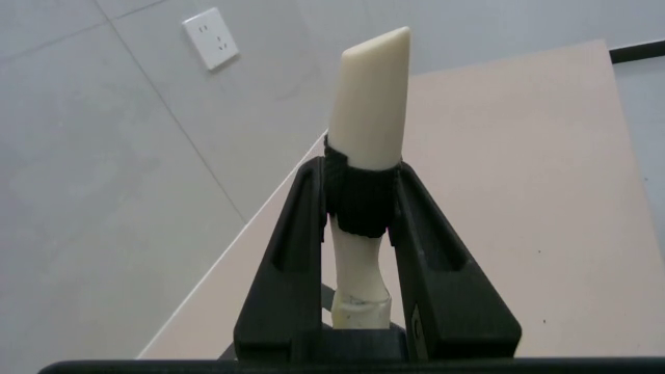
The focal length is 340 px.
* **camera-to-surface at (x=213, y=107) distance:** 629 mm.
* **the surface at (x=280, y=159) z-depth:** 776 mm.
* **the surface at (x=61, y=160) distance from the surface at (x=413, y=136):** 606 mm.
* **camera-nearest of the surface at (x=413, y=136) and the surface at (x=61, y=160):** The surface at (x=61, y=160).
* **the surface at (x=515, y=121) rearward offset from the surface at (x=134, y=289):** 152 mm.
